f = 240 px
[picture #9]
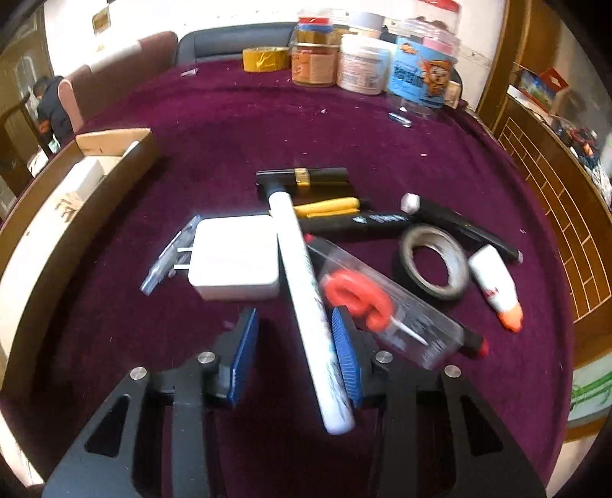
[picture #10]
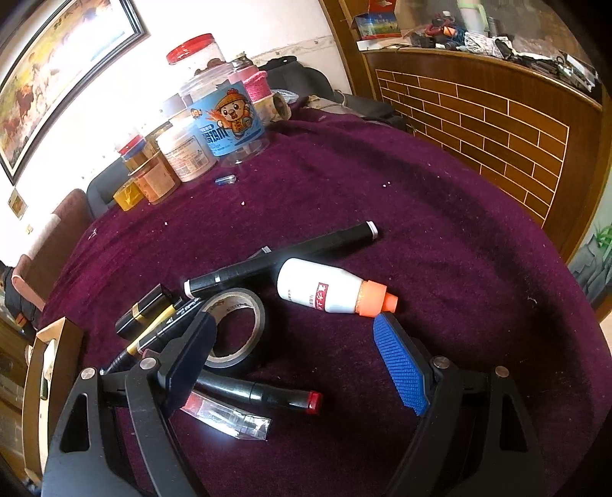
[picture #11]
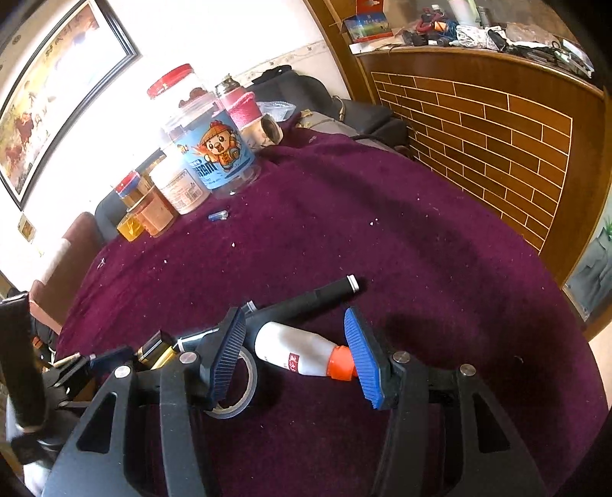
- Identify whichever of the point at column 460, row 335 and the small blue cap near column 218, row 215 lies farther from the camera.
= small blue cap near column 218, row 215
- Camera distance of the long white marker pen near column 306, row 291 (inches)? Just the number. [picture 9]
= 4.6
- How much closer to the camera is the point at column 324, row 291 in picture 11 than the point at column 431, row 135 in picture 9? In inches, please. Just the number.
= 3.9
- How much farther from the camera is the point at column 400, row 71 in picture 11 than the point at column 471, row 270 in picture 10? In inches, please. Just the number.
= 20.6
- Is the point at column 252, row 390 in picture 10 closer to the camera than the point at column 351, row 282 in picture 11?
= Yes.
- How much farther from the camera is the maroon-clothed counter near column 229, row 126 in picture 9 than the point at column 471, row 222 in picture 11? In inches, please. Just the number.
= 4.4
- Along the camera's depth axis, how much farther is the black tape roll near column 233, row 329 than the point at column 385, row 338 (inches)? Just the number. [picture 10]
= 2.2
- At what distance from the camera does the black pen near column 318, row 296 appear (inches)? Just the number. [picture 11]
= 6.2
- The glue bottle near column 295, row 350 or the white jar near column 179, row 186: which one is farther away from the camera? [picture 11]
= white jar
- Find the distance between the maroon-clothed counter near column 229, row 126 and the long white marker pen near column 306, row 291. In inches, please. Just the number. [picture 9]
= 9.0
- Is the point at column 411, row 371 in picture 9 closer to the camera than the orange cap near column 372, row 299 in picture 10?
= Yes.
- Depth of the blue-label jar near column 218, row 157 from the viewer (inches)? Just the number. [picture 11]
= 12.3
